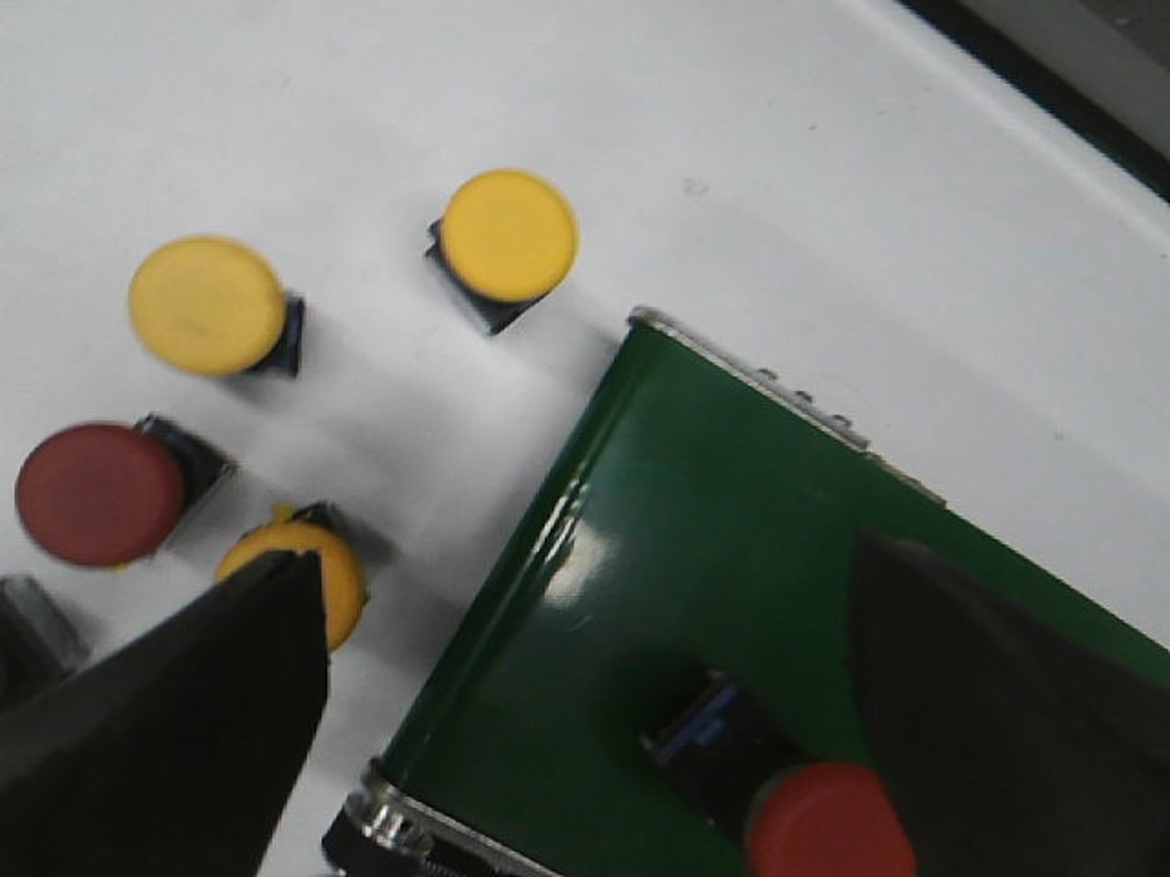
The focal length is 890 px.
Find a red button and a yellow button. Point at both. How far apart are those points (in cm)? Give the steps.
Red button: pixel (99, 488), depth ≈ 22.7 cm
Yellow button: pixel (509, 227), depth ≈ 25.1 cm
Difference in the image plane ≈ 12.3 cm
Depth difference = 25.1 − 22.7 = 2.4 cm
Straight-line distance = √(difference in the image plane² + depth difference²) = √(12.3² + 2.4²) = 12.5 cm
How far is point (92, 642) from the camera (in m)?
0.291
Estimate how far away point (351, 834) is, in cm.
24.2
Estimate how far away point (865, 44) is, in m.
0.365
